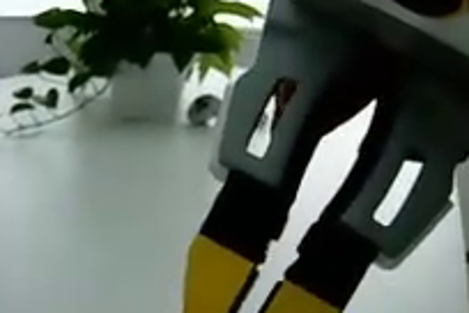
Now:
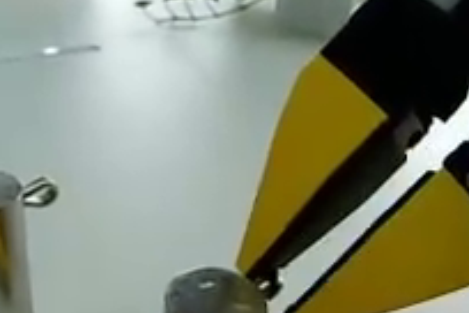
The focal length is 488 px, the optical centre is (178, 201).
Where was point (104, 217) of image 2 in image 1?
out of view
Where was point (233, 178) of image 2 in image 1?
[78, 278]
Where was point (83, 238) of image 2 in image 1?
out of view
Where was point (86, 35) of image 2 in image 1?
out of view
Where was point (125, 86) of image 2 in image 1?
out of view
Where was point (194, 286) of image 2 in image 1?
out of view
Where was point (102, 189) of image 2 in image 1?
out of view
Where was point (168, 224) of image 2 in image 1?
out of view
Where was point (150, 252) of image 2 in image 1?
out of view
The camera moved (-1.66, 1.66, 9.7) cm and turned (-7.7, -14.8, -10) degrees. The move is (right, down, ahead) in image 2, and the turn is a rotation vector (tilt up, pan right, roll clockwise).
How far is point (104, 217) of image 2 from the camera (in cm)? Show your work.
Match in image 1: out of view, so can't triangulate
Estimated depth: about 22.5 cm
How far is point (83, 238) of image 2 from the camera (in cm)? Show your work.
Match in image 1: out of view, so can't triangulate
Estimated depth: about 20.9 cm
